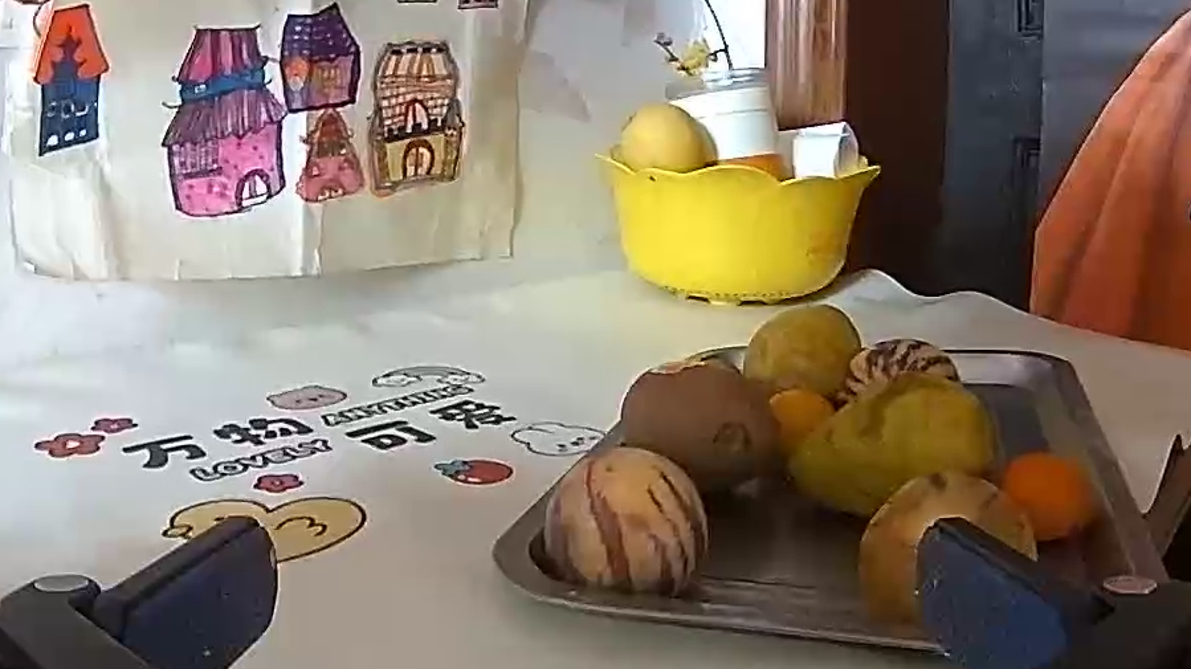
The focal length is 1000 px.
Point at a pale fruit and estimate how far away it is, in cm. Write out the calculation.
Location: (665, 141)
Edge pixels: (618, 135), (711, 139)
Size in pixels = sqrt((711 - 618)^2 + (139 - 135)^2) = 93 px
True size ≈ 6.3 cm
Distance from the camera = focal length * true size / size in pixels = 1000 * 6.3 / 93 = 67.7 cm
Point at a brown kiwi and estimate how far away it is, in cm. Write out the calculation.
Location: (698, 423)
Edge pixels: (631, 387), (783, 456)
Size in pixels = sqrt((783 - 631)^2 + (456 - 387)^2) = 167 px
True size ≈ 6.2 cm
Distance from the camera = focal length * true size / size in pixels = 1000 * 6.2 / 167 = 37.1 cm
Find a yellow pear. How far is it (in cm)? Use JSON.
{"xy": [890, 443], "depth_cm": 32.1}
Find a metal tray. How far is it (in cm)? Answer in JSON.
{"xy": [1063, 423], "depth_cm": 39.6}
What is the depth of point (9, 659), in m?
0.07
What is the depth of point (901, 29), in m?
0.87
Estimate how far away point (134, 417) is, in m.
0.43
